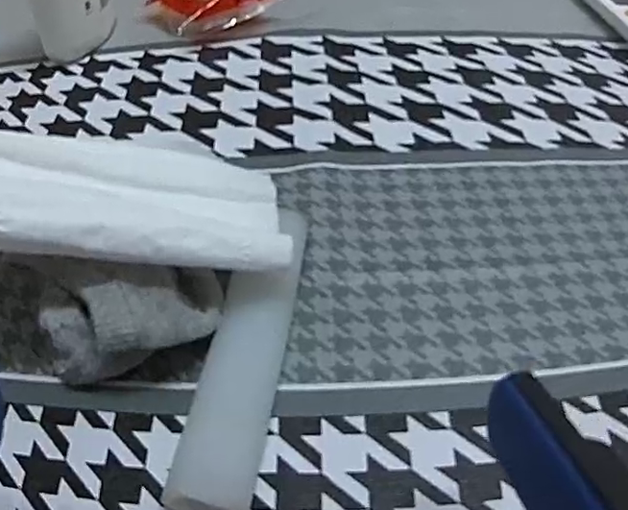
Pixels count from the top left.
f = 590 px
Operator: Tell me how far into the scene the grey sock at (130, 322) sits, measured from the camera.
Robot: Roughly 6.2 inches.
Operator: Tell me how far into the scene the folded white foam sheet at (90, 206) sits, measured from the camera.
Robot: Roughly 6.2 inches.
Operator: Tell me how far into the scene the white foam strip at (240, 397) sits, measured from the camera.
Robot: Roughly 6.3 inches.
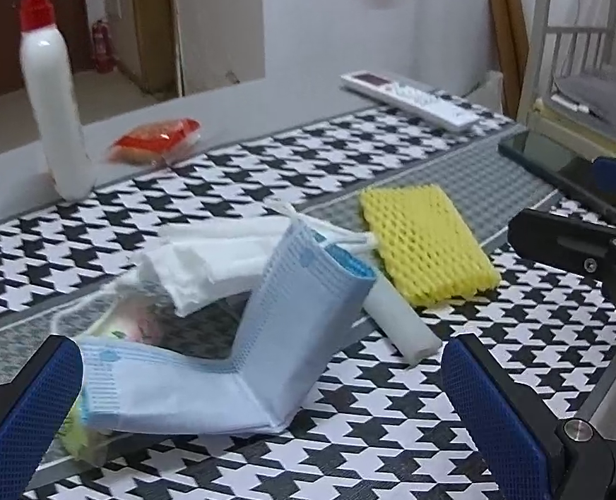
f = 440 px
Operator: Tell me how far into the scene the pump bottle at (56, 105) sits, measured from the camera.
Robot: Roughly 10.8 inches.
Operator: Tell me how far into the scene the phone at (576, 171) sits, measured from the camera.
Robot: Roughly 14.5 inches.
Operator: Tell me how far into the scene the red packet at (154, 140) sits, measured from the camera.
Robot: Roughly 14.6 inches.
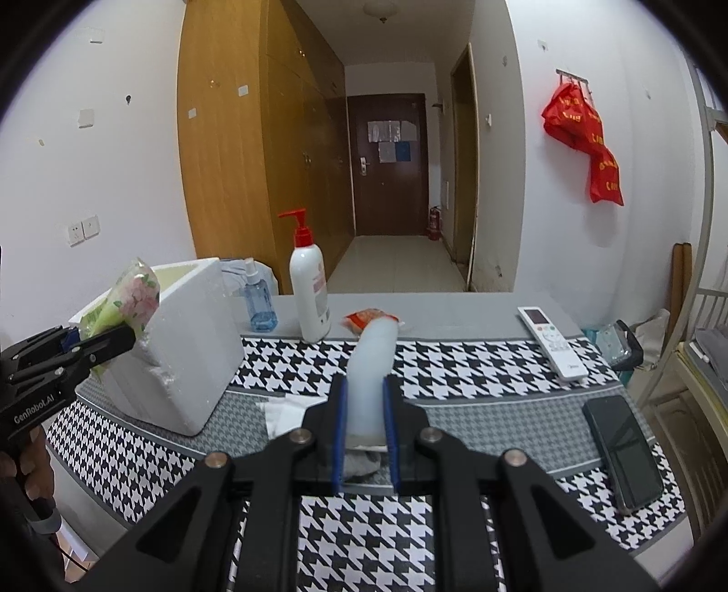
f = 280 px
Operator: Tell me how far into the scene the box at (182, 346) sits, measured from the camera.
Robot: Roughly 10.2 inches.
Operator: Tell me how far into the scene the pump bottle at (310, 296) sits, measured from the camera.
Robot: Roughly 15.5 inches.
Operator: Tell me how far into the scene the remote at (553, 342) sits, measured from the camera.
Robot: Roughly 13.8 inches.
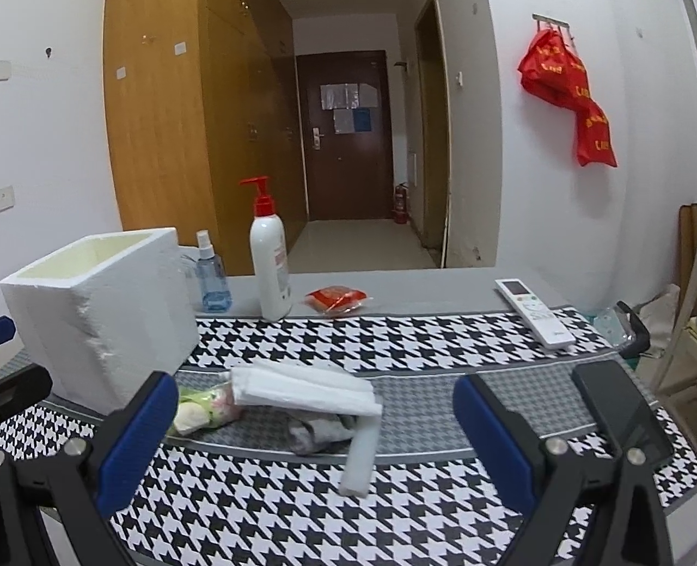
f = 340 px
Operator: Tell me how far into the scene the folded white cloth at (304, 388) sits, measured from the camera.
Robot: Roughly 10.6 inches.
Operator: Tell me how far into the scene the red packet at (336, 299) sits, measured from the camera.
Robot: Roughly 18.5 inches.
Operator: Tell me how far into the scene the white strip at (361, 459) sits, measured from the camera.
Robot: Roughly 9.5 inches.
